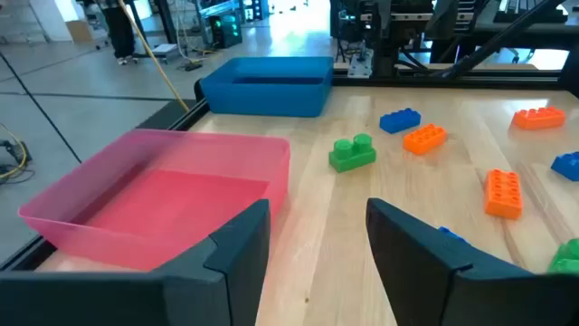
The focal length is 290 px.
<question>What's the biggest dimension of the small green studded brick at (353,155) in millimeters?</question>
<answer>64 mm</answer>
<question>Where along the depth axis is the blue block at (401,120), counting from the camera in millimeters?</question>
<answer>498 mm</answer>
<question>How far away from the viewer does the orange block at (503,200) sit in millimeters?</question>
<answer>325 mm</answer>
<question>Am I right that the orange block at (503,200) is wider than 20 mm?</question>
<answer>yes</answer>
